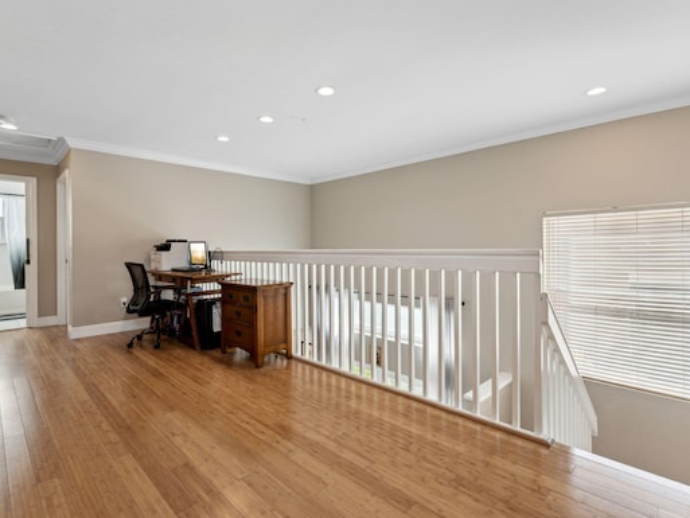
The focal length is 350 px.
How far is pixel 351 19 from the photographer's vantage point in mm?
2049

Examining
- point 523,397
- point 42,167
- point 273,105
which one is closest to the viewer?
point 273,105

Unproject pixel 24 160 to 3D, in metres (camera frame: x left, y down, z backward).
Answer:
(4.41, -1.35, -4.68)

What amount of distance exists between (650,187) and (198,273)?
464cm

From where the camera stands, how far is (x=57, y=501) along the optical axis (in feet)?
4.82

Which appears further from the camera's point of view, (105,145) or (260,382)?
(105,145)

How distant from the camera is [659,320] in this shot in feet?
11.1

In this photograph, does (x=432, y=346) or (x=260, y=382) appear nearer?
(x=260, y=382)

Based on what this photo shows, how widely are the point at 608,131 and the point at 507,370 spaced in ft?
9.05

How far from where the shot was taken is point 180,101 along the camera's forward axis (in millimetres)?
3157

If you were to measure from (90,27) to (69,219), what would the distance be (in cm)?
297

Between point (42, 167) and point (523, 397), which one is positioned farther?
point (42, 167)

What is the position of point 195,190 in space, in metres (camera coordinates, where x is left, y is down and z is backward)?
(2.26, -1.03, -5.23)

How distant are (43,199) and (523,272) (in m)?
6.06

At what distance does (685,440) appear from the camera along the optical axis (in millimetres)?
3230

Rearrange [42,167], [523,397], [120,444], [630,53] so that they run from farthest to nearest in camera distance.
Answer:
[42,167] > [523,397] > [630,53] > [120,444]

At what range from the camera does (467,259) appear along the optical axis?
2.25 meters

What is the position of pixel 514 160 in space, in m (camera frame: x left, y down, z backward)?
(-1.98, -1.15, -4.22)

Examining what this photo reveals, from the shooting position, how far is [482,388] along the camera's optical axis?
3.55 meters

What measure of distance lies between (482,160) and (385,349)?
298 centimetres

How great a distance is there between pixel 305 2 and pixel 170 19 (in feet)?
2.65

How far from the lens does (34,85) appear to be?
2.74 meters

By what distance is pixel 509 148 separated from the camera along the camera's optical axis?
4.26 metres
